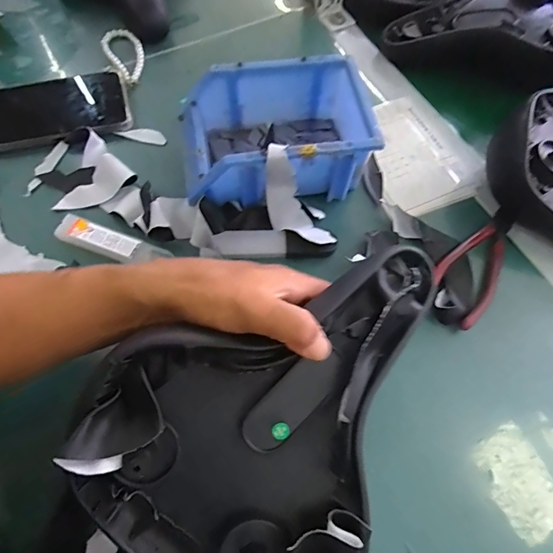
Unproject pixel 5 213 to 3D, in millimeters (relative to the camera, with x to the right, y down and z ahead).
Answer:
(-266, -62, 392)

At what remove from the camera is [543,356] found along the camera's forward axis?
34.9 cm

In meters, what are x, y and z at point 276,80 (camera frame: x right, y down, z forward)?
(0.000, -0.197, 0.403)

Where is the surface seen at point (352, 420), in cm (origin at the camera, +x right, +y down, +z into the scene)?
(4.4, 8.4, 23.3)

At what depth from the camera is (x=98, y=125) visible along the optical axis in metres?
0.436

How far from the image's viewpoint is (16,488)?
0.307 m

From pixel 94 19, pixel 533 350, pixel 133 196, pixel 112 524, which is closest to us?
pixel 112 524

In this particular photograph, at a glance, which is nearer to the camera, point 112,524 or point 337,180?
point 112,524

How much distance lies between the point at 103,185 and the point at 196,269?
224 mm

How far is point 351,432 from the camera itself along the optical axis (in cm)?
23.2

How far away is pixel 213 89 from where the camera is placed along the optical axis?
39.5 centimetres

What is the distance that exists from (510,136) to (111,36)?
48.1cm

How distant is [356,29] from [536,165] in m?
0.307

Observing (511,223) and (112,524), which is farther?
(511,223)

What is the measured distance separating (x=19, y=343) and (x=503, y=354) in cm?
37.6

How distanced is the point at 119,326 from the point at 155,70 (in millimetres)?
383

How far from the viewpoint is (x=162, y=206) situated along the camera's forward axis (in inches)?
14.81

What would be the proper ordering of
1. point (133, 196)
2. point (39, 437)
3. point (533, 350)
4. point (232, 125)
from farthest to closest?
point (232, 125), point (133, 196), point (533, 350), point (39, 437)

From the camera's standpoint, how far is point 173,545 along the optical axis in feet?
0.816

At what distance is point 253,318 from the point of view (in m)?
0.219

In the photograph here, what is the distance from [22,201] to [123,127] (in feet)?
0.422

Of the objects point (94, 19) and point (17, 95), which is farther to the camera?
point (94, 19)

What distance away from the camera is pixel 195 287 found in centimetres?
22.7
